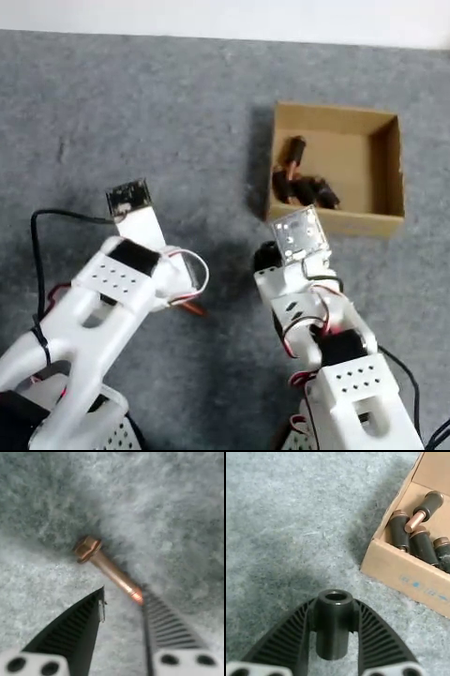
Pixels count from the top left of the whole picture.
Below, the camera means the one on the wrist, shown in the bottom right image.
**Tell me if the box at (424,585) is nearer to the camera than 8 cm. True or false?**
false

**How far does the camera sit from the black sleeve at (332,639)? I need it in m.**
0.116 m

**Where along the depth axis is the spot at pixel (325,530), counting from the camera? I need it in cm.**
20.7 cm

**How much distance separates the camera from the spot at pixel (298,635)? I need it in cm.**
9.4 cm

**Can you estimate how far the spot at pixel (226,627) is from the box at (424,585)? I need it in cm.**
15.0 cm

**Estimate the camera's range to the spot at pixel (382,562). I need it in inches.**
6.3 in

